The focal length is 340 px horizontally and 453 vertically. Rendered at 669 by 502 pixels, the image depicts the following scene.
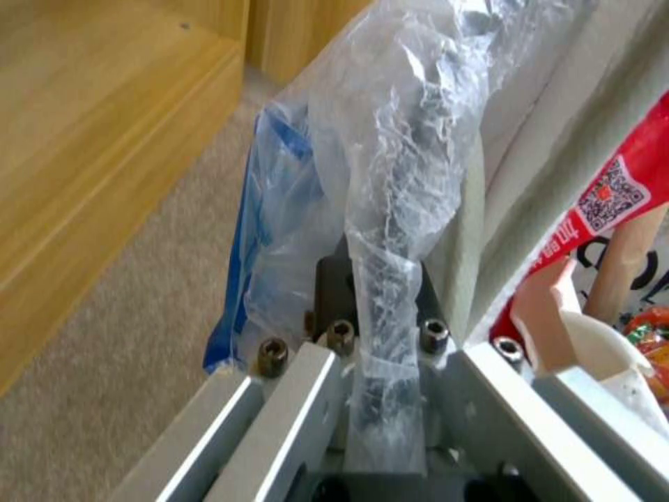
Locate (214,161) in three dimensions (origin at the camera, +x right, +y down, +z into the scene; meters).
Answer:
(-0.179, -0.106, 0.508)

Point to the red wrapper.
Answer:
(614, 203)

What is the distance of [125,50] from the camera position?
423 mm

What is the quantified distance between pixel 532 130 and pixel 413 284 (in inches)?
2.73

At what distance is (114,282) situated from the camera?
38.4cm

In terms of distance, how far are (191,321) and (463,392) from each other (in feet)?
1.198

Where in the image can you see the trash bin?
(397, 175)

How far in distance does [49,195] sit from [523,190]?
384mm

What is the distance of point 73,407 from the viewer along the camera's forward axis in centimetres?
32.1

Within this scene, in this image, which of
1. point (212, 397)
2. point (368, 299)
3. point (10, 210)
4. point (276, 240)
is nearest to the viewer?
point (212, 397)

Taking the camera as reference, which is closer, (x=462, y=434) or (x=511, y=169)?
(x=462, y=434)

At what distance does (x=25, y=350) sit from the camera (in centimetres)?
31.4

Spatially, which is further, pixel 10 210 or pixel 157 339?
pixel 157 339

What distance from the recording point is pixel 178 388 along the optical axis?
357mm

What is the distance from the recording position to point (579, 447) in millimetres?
62

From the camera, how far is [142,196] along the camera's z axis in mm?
404

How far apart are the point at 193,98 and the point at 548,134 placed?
0.425 meters

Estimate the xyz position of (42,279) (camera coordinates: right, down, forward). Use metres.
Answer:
(-0.264, 0.017, 0.304)

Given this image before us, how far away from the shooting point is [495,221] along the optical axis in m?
0.139
